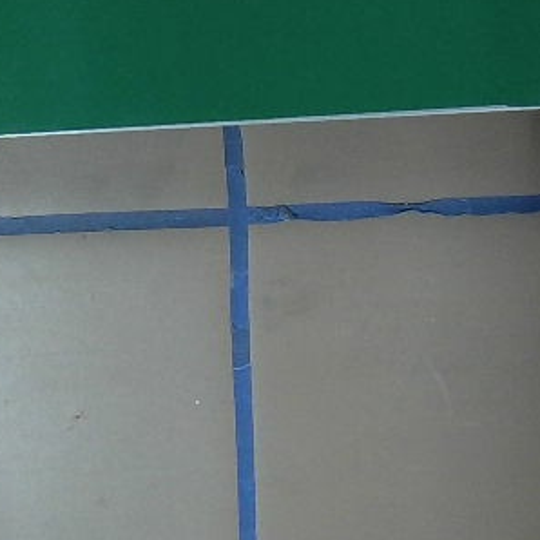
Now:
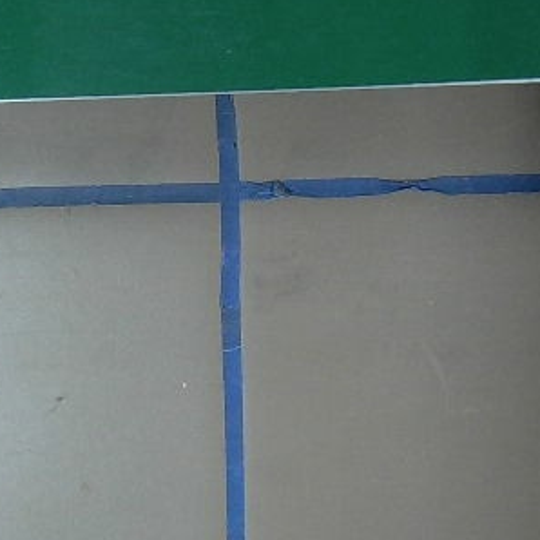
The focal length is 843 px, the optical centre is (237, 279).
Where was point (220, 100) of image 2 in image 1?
[227, 130]
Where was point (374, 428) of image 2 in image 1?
[380, 442]
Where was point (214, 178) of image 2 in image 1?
[223, 203]
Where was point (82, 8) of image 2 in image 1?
[97, 47]
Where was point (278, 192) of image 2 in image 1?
[283, 216]
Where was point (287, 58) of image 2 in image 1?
[291, 91]
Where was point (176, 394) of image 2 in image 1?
[189, 411]
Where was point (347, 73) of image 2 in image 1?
[348, 104]
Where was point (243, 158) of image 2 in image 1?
[250, 184]
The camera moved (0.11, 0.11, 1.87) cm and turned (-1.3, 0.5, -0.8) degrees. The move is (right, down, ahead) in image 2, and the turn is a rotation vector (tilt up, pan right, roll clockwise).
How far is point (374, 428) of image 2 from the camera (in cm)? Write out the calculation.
In image 1: (380, 442)
Lens distortion: small
With the camera's turn undone = (380, 442) rotated by (1.3, -0.5, 0.8) degrees = (370, 424)
Disparity in x = 370 - 374 = -4 px, too small to triangulate
Depth by eye ≈ 46.6 cm
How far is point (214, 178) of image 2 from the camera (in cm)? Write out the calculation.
In image 1: (223, 203)
Lens distortion: small
With the camera's turn undone = (223, 203) rotated by (1.3, -0.5, 0.8) degrees = (217, 183)
Disparity in y = 183 - 178 = 5 px, too small to triangulate
Depth by eye ≈ 43.5 cm
